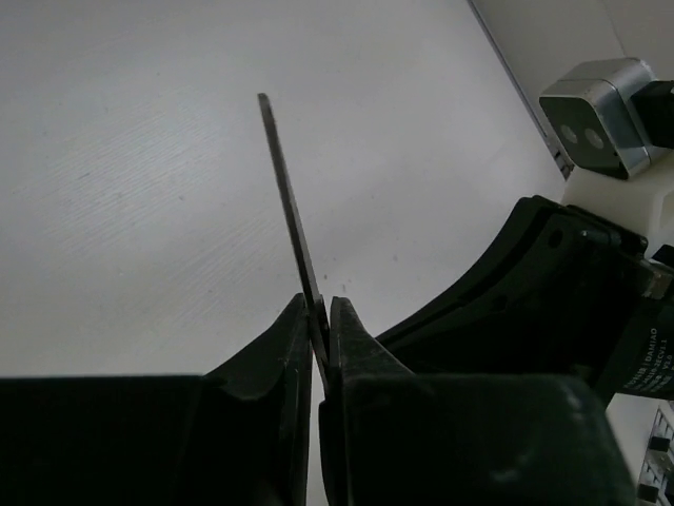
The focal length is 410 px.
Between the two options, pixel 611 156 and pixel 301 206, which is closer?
pixel 611 156

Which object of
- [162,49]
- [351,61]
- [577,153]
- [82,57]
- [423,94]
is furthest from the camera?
[423,94]

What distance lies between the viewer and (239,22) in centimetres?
46.0

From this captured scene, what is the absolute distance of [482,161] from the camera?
0.66m

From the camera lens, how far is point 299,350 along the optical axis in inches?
3.66

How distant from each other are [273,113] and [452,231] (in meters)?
0.30

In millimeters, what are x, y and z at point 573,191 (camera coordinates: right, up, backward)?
(111, 32, -195)

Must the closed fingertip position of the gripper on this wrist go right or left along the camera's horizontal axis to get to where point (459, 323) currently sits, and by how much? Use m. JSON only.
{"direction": "right", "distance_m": 0.056}

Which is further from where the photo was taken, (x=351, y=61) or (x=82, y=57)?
(x=351, y=61)

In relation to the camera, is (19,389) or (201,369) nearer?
(19,389)

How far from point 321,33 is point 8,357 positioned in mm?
478

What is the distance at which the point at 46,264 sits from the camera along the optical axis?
1.073 ft

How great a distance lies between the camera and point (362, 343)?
0.10 m

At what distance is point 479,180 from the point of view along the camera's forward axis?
0.65m

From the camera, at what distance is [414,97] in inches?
23.57

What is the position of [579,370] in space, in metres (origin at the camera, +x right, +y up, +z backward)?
(0.095, -0.044, -0.162)

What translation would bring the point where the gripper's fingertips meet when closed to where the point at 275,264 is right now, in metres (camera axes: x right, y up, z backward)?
(-0.062, 0.011, -0.287)

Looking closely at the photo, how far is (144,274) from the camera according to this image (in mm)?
365

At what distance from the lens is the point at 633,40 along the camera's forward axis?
688 millimetres

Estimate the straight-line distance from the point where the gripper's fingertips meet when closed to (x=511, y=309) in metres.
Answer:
0.08

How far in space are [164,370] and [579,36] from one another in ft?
2.79

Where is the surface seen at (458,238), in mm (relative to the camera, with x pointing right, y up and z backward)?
(173, 29, -601)

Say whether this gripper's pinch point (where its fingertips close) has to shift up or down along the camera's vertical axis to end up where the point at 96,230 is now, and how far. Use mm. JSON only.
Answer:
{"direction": "up", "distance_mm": 41}

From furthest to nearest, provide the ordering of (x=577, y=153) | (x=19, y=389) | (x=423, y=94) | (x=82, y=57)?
(x=423, y=94), (x=82, y=57), (x=577, y=153), (x=19, y=389)

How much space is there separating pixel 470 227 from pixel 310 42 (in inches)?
13.39

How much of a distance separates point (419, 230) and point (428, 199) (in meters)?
0.05
